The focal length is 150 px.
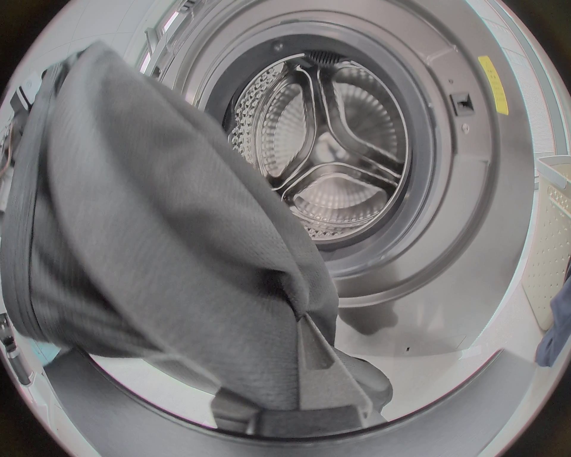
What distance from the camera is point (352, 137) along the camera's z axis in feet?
1.114

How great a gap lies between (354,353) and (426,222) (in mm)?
366

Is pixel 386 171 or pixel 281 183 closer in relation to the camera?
pixel 386 171

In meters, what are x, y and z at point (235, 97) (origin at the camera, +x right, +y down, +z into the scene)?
(-0.081, -0.208, 0.193)

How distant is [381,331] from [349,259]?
177 mm

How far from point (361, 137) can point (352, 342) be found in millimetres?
487

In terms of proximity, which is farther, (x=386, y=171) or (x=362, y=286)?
(x=386, y=171)

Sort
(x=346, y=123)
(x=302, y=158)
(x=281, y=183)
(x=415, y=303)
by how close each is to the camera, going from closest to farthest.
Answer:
1. (x=415, y=303)
2. (x=346, y=123)
3. (x=302, y=158)
4. (x=281, y=183)

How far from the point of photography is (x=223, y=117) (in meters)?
0.212

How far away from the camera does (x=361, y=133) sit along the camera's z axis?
0.329m

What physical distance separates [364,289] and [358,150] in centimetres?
33.6

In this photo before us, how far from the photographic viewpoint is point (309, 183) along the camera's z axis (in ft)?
1.532

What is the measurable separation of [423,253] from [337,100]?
0.394 m

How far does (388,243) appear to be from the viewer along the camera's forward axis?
15.2 centimetres

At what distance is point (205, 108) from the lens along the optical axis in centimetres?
16.8

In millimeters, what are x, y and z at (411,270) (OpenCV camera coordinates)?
(154, 51, 153)

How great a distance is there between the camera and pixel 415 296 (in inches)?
6.26

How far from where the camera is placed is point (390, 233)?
148mm

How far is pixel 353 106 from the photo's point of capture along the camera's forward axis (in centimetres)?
30.8

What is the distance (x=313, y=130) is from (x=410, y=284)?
40.6 centimetres

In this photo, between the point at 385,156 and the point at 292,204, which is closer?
the point at 385,156

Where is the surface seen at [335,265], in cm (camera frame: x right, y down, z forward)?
(6.8, 5.1, 20.3)

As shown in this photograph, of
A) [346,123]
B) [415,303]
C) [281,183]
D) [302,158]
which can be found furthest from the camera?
[281,183]
